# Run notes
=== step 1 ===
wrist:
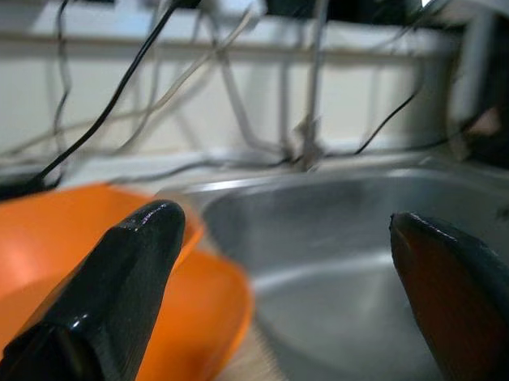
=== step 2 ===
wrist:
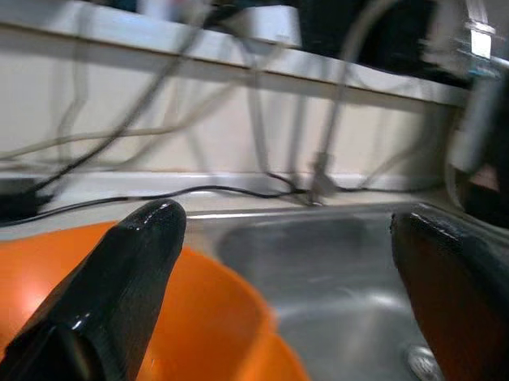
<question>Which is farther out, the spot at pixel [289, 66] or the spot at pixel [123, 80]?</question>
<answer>the spot at pixel [289, 66]</answer>
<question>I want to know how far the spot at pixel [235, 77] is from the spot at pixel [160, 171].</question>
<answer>around 0.173 m</answer>
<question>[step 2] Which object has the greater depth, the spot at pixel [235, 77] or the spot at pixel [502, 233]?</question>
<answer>the spot at pixel [502, 233]</answer>
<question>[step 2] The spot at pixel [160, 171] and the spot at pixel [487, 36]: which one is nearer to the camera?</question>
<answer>the spot at pixel [487, 36]</answer>
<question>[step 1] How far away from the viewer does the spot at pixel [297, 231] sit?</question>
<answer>around 0.545 m</answer>
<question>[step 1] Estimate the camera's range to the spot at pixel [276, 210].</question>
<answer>around 0.517 m</answer>
